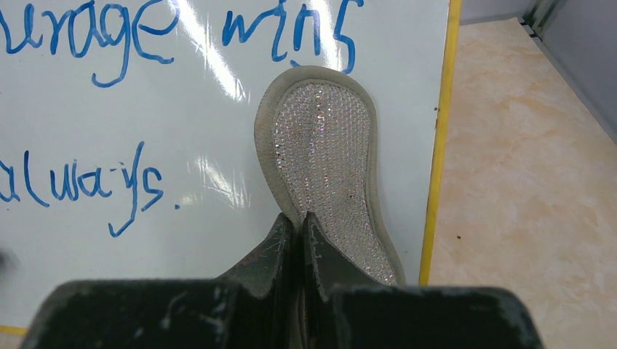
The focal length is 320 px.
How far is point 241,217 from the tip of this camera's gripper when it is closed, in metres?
0.081

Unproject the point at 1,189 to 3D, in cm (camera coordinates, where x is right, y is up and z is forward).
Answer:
(-21.5, -0.9, 21.8)

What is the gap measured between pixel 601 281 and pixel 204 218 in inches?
13.31

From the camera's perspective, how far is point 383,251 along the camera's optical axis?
149 millimetres

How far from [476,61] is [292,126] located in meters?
0.399

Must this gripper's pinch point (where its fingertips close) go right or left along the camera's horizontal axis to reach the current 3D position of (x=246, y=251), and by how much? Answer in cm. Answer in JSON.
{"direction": "left", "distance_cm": 4.0}

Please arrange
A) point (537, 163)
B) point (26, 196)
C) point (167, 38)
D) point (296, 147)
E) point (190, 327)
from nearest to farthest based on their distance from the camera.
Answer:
point (190, 327) → point (296, 147) → point (167, 38) → point (26, 196) → point (537, 163)

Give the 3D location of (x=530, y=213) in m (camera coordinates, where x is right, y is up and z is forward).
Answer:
(0.220, -0.037, 0.309)

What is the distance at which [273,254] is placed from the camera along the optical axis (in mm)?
95

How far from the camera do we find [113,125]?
20.7 centimetres

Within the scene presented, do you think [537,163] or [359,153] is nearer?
[359,153]

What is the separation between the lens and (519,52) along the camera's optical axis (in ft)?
1.397

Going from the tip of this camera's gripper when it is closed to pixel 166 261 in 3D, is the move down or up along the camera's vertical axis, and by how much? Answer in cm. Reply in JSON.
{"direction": "down", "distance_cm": 4.1}

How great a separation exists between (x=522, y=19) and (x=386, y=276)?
542 mm

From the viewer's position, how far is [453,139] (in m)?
0.358

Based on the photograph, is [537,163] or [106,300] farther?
[537,163]

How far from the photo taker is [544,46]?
0.455 m

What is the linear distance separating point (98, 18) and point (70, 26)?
0.74 inches

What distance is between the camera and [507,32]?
0.451 metres

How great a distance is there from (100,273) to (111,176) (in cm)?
7.5

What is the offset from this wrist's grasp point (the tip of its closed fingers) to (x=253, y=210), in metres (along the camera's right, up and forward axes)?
(-0.034, -0.003, 0.067)

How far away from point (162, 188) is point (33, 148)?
0.091 metres

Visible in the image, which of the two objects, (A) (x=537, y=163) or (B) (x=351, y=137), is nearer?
(B) (x=351, y=137)

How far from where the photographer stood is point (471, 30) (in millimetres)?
456

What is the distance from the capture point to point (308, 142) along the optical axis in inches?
5.13

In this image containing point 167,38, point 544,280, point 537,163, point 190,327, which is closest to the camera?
point 190,327

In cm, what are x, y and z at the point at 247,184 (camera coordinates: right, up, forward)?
(-4.1, -0.5, 21.3)
